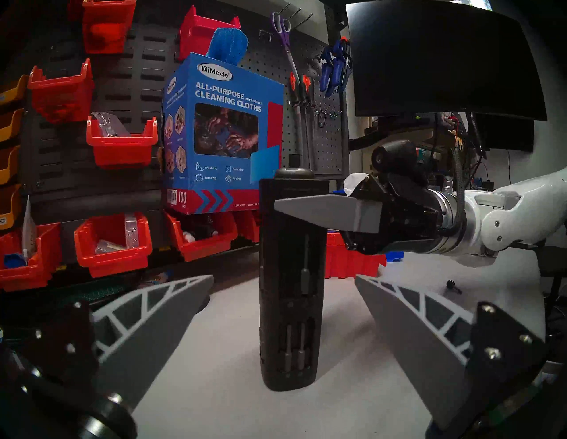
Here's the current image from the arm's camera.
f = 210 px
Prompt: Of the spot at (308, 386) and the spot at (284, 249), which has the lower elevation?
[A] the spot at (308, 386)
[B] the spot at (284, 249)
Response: A

